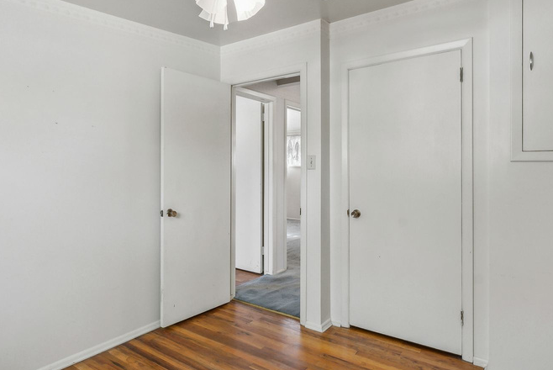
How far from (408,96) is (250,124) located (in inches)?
85.4

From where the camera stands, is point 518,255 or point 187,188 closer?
point 518,255

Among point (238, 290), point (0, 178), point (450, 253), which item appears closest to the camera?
point (0, 178)

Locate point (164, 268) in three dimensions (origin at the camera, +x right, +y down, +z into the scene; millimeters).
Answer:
(-899, 661, 2981)

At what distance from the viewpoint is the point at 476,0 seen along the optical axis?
2.53 m

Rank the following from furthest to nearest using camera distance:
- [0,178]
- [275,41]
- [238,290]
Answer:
[238,290], [275,41], [0,178]

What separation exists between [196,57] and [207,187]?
3.87 feet

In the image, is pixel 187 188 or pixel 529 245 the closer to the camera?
pixel 529 245

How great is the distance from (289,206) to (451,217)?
6952 mm

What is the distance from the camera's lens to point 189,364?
2542mm

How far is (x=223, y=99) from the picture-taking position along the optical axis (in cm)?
344

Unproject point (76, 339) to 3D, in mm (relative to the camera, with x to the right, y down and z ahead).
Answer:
(-1383, 1058, 2541)

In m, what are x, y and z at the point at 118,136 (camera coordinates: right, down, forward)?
(-1.19, -0.36, 2.75)

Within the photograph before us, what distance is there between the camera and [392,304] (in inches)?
116

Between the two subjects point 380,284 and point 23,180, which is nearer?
point 23,180

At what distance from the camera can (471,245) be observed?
8.64 ft

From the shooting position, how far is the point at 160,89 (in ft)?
10.0

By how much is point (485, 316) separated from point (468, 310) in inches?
3.7

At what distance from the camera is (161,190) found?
9.71ft

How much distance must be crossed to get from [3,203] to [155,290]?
4.43 feet

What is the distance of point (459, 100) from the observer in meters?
2.64

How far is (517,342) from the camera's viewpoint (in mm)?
2391

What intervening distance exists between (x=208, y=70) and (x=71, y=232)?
6.21 feet
